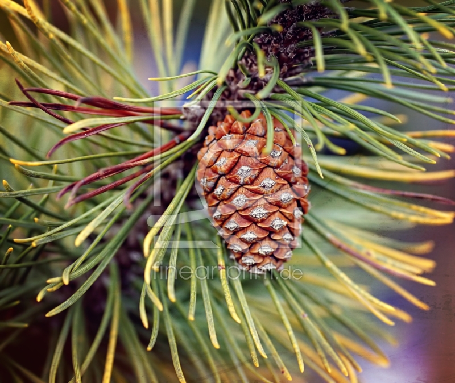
- From the image, estimate how long the brown pine cone at 254,190 really is. Use a full sentence.
- The span of the brown pine cone at 254,190 along its longest direction is 0.04 meters.
- Width of the brown pine cone at 254,190 please. Use a full sentence.
- Side to side, the width of the brown pine cone at 254,190 is about 0.03 meters.
- So how far away from us is the yellow pine needle at 285,324 in this picture? Use a full sentence.
- The estimated depth of the yellow pine needle at 285,324 from the camera is 0.13 meters.
- Quick one: depth of the brown pine cone at 254,190? Use a full sentence.
- From the viewpoint of this photo, the brown pine cone at 254,190 is 0.12 meters away.
